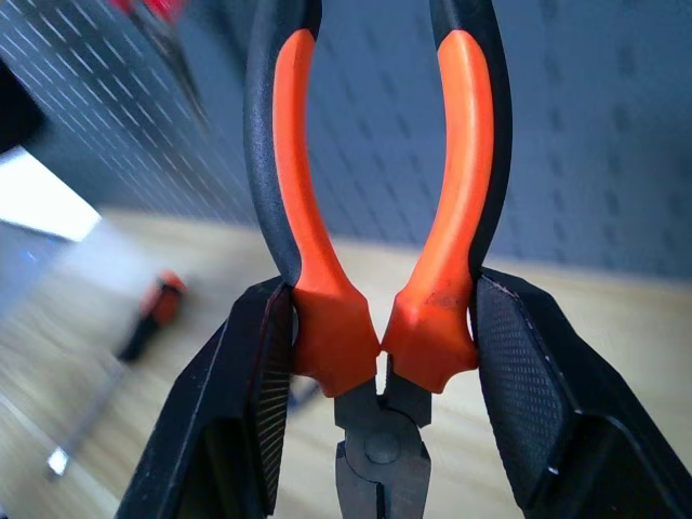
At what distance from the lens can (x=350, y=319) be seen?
0.085m

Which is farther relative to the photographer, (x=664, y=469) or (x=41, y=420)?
(x=41, y=420)

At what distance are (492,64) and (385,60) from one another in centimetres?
13.9

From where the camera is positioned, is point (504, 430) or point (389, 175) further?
point (389, 175)

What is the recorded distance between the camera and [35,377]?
1.356 feet

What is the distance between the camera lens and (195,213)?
480 mm

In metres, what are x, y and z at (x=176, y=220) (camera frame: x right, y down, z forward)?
(-0.188, -0.044, 0.489)

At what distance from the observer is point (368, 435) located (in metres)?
0.090

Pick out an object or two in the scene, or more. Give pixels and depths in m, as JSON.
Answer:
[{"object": "pliers", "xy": [333, 324], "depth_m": 0.085}]

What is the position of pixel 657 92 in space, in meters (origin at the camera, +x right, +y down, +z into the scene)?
(0.126, -0.066, 0.167)

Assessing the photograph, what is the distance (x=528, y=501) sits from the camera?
0.220ft

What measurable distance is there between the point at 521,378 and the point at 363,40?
0.610 feet

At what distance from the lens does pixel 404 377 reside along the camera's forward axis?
88mm

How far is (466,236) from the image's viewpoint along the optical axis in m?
0.085

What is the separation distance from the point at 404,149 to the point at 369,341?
189mm

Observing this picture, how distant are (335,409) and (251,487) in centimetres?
3.0

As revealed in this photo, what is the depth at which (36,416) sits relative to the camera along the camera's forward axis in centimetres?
37.3

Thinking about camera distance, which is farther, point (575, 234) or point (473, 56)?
point (575, 234)
